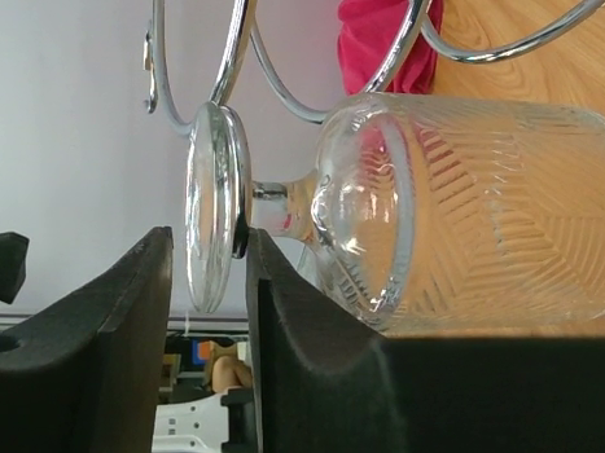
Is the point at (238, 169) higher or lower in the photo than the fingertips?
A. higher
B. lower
A

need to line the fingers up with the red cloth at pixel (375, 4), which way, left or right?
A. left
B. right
B

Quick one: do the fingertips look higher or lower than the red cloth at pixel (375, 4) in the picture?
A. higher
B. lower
B

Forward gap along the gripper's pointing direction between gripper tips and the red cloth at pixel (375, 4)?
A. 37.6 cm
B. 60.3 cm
A

